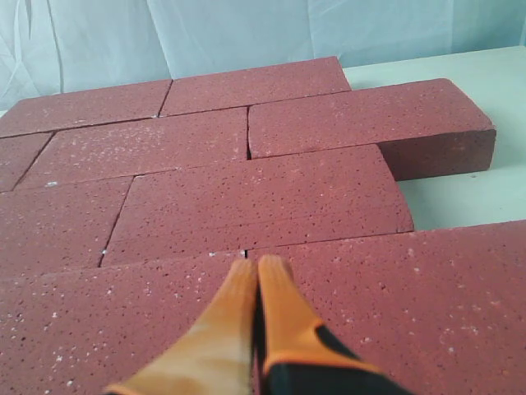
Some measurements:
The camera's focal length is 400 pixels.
Input: Should the TCP slide left or right to align with the brick near (315, 77)? Reply in plain English.
Output: Confirmed: right.
Input: Would a 20 cm advance of the TCP along its approach vector fall short of the brick near (315, 77)?
Output: yes
